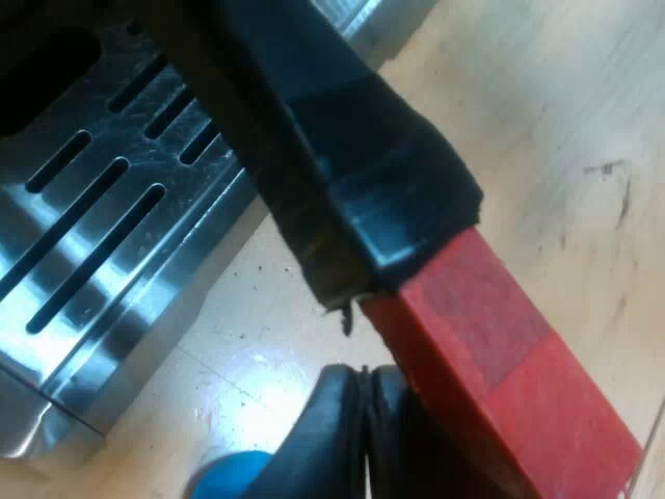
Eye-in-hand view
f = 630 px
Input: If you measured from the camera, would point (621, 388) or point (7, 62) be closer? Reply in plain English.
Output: Should be point (7, 62).
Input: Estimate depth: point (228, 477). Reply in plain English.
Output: It's roughly 25.3 centimeters from the lens.
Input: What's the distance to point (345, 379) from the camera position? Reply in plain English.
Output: About 10.6 centimeters from the camera.
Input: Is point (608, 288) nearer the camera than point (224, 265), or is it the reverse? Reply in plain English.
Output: Point (224, 265) is in front.
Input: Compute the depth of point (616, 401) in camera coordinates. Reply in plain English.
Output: Point (616, 401) sits about 34.4 centimeters away.
